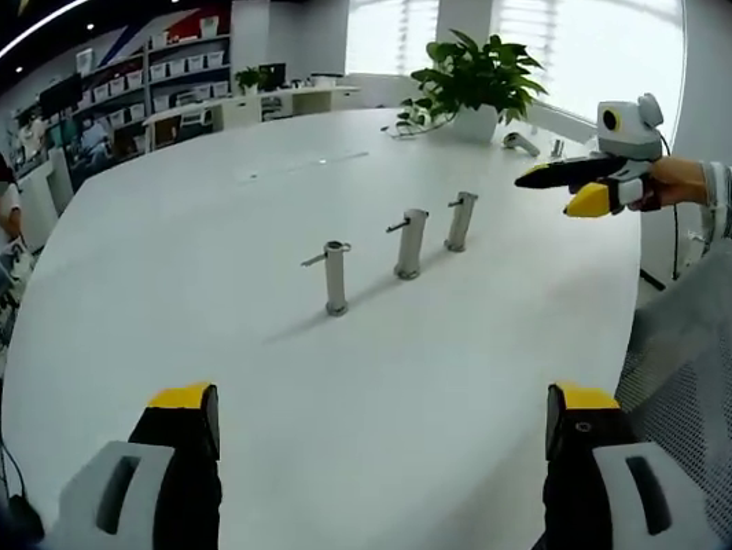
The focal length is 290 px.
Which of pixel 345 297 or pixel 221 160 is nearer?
pixel 345 297

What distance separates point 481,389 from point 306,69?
560.9 cm

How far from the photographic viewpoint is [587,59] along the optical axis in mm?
1240

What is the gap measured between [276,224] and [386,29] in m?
3.820

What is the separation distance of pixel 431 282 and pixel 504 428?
153 mm

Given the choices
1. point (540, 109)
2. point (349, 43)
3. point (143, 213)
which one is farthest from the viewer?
point (349, 43)

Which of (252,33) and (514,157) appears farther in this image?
(252,33)

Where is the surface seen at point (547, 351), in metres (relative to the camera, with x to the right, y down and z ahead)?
(0.154, 0.067, 0.209)

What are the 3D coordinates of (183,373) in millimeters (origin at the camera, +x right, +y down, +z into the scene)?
(-140, 76, 182)

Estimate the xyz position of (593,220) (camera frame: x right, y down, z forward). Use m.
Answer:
(0.433, -0.098, 0.422)

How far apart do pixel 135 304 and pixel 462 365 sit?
0.312 metres

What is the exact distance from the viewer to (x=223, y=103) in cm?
223.0

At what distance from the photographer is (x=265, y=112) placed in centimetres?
367.9

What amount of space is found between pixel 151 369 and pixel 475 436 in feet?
0.804

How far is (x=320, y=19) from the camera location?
3.428 m

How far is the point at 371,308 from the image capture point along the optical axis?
0.810 ft

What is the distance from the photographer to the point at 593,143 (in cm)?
93.4

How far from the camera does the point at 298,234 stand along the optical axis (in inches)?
13.15

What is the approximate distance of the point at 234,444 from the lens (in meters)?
0.147

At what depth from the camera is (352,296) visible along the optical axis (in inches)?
10.15

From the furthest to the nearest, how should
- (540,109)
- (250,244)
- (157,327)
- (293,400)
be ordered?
(540,109), (250,244), (157,327), (293,400)

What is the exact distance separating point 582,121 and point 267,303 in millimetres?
2453
